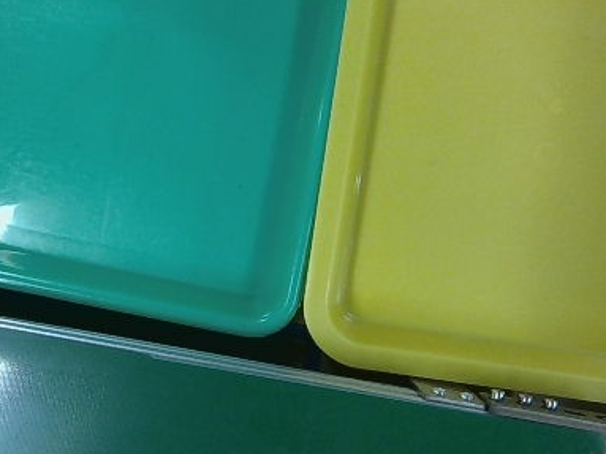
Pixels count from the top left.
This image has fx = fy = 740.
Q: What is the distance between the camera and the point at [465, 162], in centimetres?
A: 44.5 centimetres.
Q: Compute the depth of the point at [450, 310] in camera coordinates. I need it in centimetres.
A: 44.7 centimetres.
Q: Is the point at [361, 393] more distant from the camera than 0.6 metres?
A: No.
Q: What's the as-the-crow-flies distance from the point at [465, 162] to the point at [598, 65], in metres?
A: 0.094 metres.
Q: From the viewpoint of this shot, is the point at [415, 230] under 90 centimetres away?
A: Yes.
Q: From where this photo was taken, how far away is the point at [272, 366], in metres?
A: 0.384 metres.
